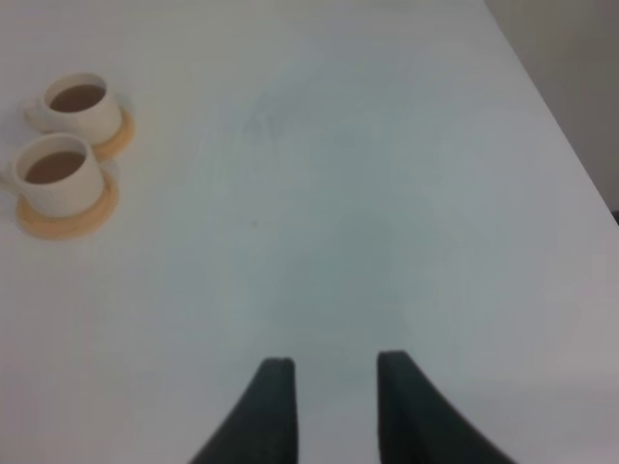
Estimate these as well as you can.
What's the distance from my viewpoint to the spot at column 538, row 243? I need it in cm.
45.3cm
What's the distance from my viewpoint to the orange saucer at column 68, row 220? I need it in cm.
44.7cm
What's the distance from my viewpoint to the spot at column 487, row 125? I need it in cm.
53.7cm
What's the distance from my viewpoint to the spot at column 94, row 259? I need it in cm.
43.4cm
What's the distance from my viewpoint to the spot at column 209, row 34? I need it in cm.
60.6cm
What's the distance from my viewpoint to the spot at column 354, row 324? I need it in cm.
40.7cm
